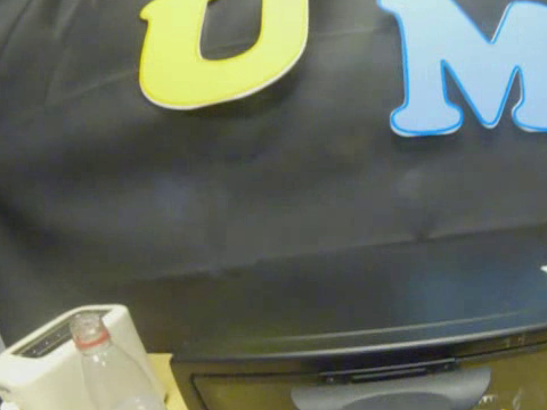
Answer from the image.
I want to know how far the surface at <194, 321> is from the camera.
Approximately 67.5 cm.
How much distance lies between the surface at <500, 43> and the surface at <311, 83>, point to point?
Approximately 35.4 cm.
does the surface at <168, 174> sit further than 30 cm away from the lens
Yes.
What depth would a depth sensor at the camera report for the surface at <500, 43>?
Approximately 51.7 cm.
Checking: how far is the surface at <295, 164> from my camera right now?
Approximately 60.7 cm.
